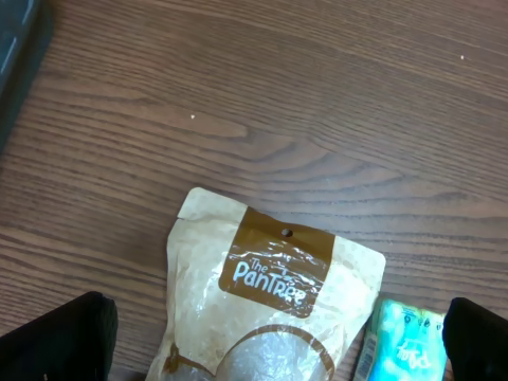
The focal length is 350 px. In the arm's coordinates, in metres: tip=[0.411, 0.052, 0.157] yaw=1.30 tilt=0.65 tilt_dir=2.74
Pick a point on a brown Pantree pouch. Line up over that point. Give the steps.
Brown Pantree pouch: pixel (274, 282)
Spot straight below the gripper: (254, 279)
Offset right in the image: about 0.013 m
Offset up in the image: about -0.002 m
Image right, in the arm's axes = (cos(yaw), sin(yaw)) = (cos(1.30), sin(1.30)) = (0.267, 0.964)
Image up, in the arm's axes = (-sin(yaw), cos(yaw)) = (-0.964, 0.267)
Move = offset right * image right + offset up * image up = 0.013 * (0.267, 0.964) + (-0.002) * (-0.964, 0.267) = (0.005, 0.012) m
Target = tip + move = (0.411, 0.052) + (0.005, 0.012) = (0.416, 0.064) m
Distance to move = sqrt(0.005^2 + 0.012^2) = 0.013 m
Lined up already (within 0.02 m)? 0.013 < 0.02, so yes
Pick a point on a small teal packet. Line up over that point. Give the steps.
Small teal packet: pixel (404, 356)
Spot straight below the gripper: (254, 279)
Offset right in the image: about 0.102 m
Offset up in the image: about -0.050 m
Image right, in the arm's axes = (cos(yaw), sin(yaw)) = (cos(1.30), sin(1.30)) = (0.267, 0.964)
Image up, in the arm's axes = (-sin(yaw), cos(yaw)) = (-0.964, 0.267)
Move = offset right * image right + offset up * image up = 0.102 * (0.267, 0.964) + (-0.050) * (-0.964, 0.267) = (0.075, 0.085) m
Target = tip + move = (0.411, 0.052) + (0.075, 0.085) = (0.486, 0.137) m
Distance to move = sqrt(0.075^2 + 0.085^2) = 0.113 m
Lined up already (within 0.02 m)? 0.113 >= 0.02, so no
